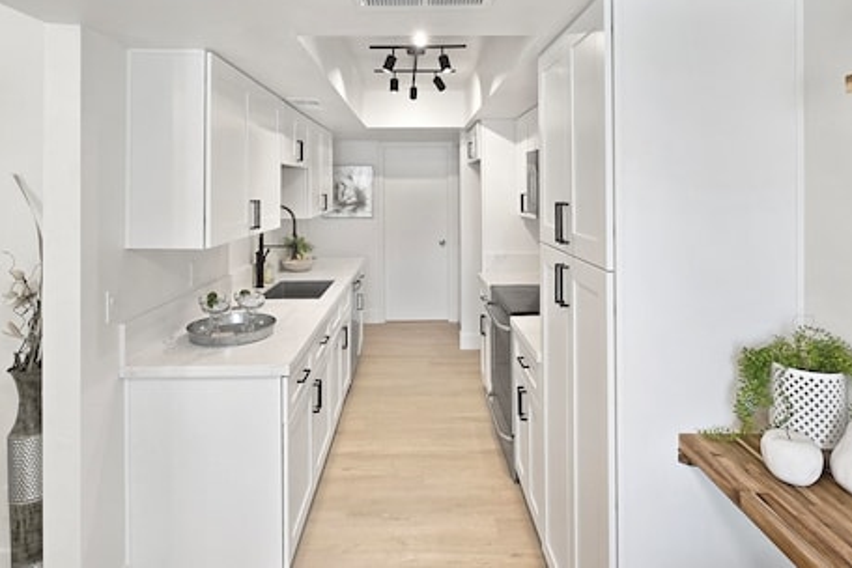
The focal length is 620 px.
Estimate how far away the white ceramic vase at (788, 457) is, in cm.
142.0
